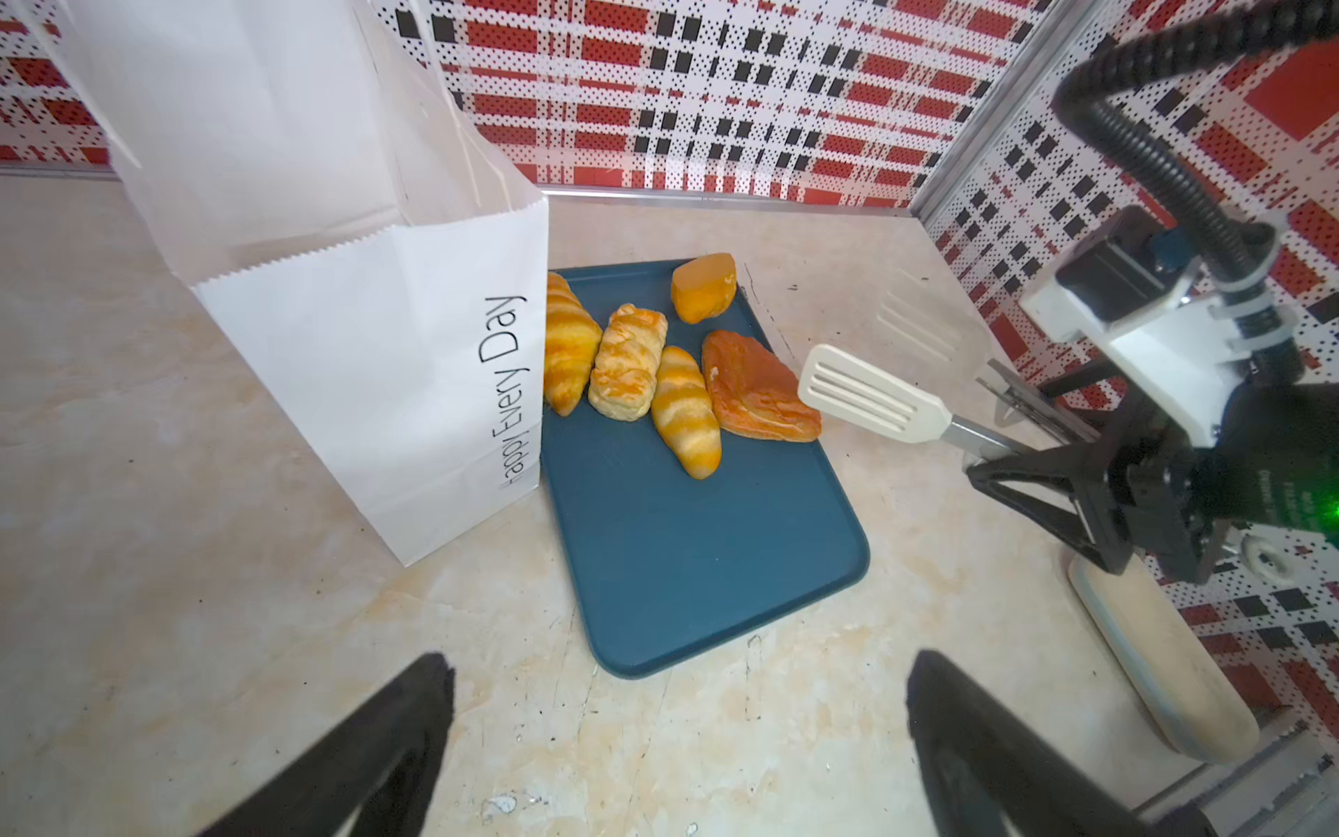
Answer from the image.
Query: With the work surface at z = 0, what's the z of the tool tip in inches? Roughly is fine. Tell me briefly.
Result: The fingertips are 11in off the work surface.
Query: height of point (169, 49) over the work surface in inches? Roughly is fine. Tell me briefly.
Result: Relative to the work surface, the height of point (169, 49) is 9in.
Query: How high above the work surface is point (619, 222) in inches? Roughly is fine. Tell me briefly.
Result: Measured up from the work surface, point (619, 222) is at 0in.
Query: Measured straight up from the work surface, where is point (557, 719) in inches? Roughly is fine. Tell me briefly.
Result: Measured up from the work surface, point (557, 719) is at 0in.
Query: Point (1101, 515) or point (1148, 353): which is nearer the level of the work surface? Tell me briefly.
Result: The one that's lower is point (1101, 515).
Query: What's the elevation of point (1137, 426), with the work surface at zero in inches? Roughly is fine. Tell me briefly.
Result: Measured up from the work surface, point (1137, 426) is at 10in.
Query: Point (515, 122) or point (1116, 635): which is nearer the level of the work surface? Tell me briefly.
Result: Of point (515, 122) and point (1116, 635), point (1116, 635) is lower.
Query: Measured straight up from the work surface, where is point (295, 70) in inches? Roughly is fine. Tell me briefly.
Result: Measured up from the work surface, point (295, 70) is at 8in.
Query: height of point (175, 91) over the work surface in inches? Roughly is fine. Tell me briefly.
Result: Relative to the work surface, the height of point (175, 91) is 8in.
